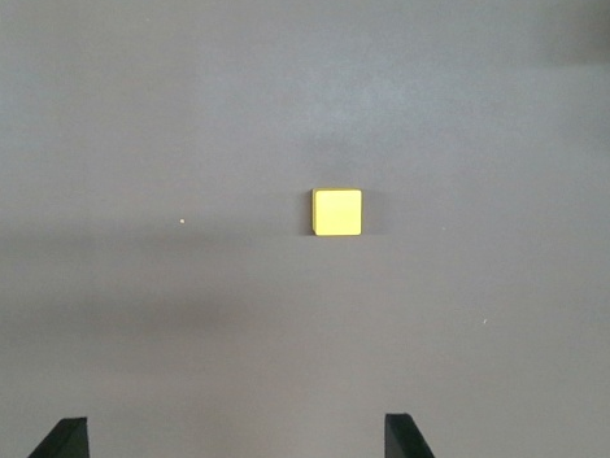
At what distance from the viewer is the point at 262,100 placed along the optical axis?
575 mm

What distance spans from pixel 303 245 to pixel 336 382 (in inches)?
7.11

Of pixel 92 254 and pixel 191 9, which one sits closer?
pixel 191 9

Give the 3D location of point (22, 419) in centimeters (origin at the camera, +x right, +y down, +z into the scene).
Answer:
(-36.8, 24.9, 62.0)

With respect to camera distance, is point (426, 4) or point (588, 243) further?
point (588, 243)

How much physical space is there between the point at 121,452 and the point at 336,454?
0.926 ft

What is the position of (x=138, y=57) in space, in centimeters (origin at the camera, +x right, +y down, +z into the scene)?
(-18.9, -19.4, 56.0)

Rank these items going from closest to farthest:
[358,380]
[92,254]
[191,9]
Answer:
[191,9] → [92,254] → [358,380]

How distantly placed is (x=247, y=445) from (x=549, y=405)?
1.282ft

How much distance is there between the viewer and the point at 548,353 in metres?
0.641

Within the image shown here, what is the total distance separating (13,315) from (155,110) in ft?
1.023

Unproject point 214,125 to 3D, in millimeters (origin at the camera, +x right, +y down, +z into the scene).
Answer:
(-105, -119, 577)

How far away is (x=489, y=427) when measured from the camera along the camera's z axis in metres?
0.653

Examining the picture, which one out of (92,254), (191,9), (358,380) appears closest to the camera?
(191,9)

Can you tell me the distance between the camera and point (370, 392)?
0.638 metres

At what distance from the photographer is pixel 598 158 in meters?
0.606

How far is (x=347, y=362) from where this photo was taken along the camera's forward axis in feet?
2.067

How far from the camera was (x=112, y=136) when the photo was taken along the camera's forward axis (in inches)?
22.52

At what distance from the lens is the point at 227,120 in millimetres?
577

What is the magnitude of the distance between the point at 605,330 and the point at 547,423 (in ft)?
0.458

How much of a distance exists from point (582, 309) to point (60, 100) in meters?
0.673

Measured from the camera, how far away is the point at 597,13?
58.0 cm
